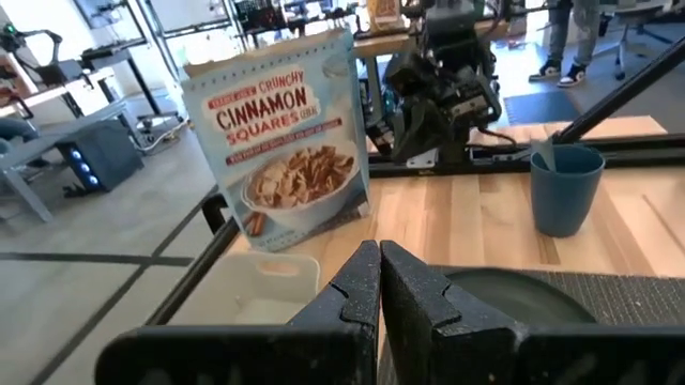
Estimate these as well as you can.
**Question:** From the camera's viewpoint, is the plate at pixel (x=531, y=301) to the left of the gripper? Answer yes or no.
**Answer:** no

**Question:** relative to the plate at pixel (x=531, y=301), is the box at pixel (x=272, y=97) left or right in the picture?
**Answer:** left

**Question:** in the photo, does the plate at pixel (x=531, y=301) have to go down or up to get to the box at pixel (x=272, y=97)?
**Answer:** up

